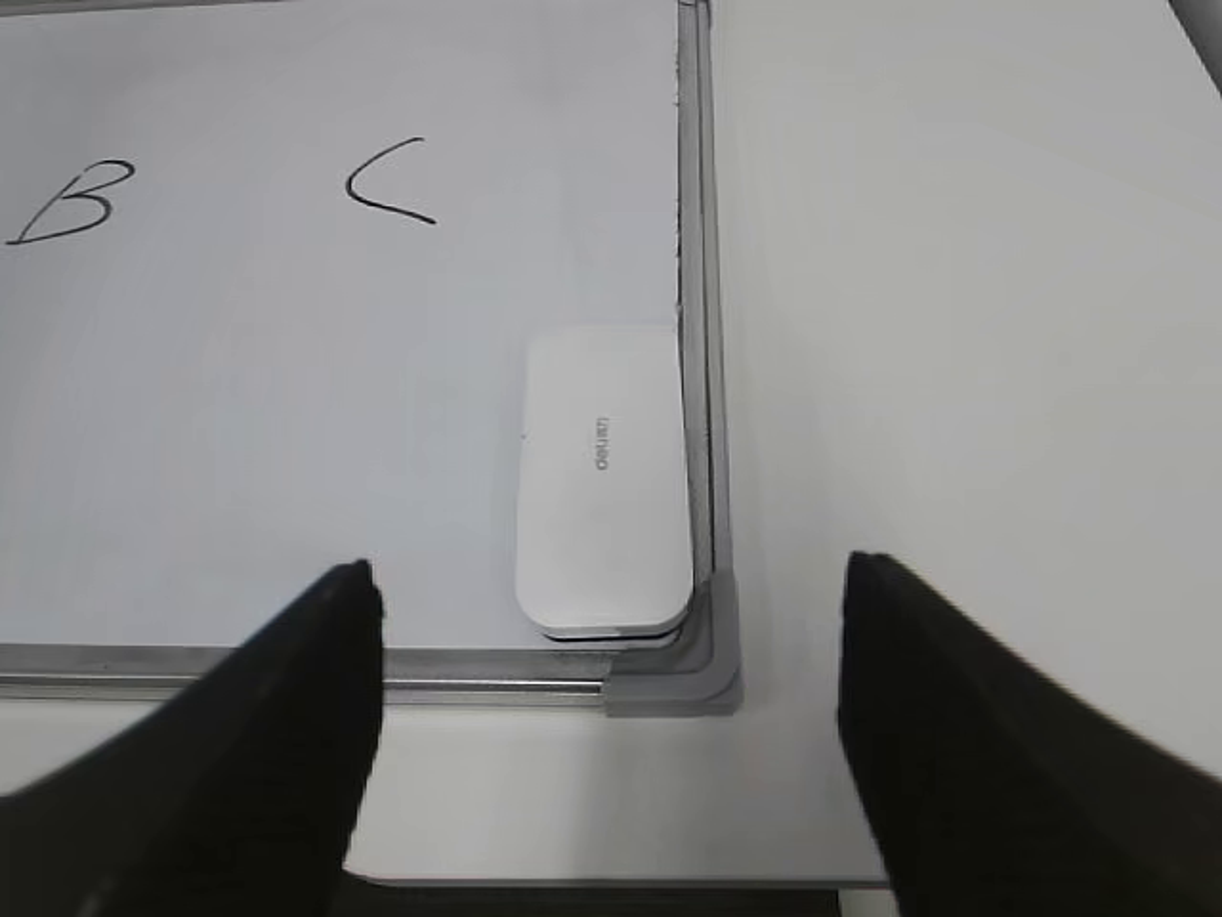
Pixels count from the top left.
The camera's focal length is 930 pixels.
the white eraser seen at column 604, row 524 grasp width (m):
0.063
